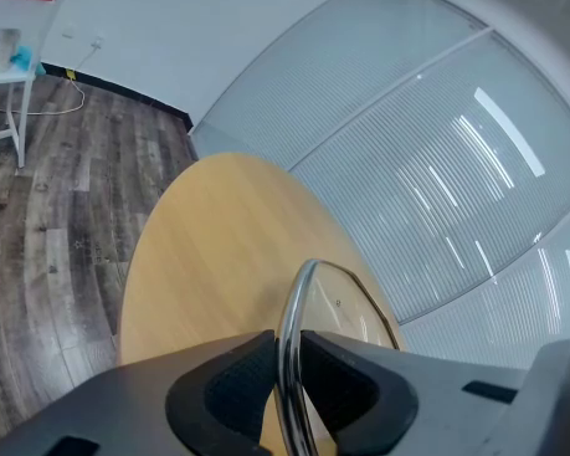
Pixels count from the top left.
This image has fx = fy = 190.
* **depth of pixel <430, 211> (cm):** 77.0
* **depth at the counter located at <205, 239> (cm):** 18.0
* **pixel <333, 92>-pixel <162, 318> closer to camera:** pixel <162, 318>
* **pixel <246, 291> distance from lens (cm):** 18.2
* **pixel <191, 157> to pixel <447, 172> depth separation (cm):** 75.7
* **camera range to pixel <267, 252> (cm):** 25.6
